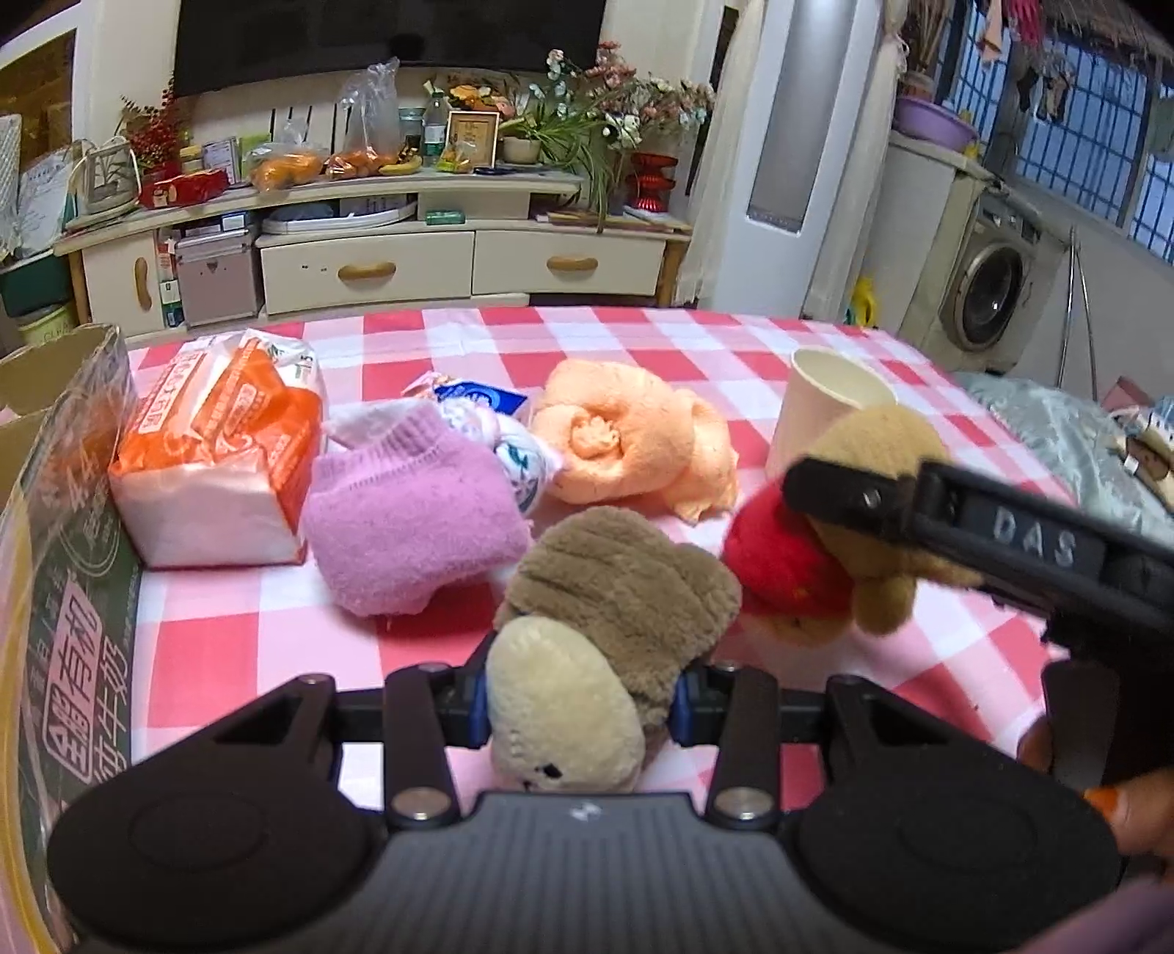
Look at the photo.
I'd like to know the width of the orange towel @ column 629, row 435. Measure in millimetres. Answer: 58 mm
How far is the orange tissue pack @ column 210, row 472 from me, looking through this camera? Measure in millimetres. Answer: 178 mm
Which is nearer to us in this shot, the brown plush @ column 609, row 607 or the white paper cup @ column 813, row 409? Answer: the brown plush
